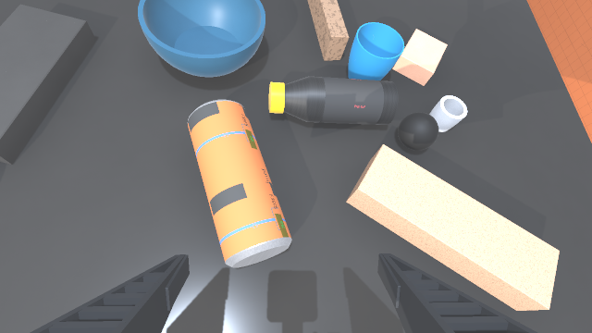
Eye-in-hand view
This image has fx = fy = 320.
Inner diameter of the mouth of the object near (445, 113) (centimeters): 2.3 cm
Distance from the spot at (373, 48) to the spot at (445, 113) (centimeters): 10.9 cm
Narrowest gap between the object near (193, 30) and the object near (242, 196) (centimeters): 4.1 cm
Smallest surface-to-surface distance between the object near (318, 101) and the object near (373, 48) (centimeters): 0.7 cm
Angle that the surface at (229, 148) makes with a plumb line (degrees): 88 deg
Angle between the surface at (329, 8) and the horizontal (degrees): 1 deg
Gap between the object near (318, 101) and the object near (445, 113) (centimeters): 5.6 cm
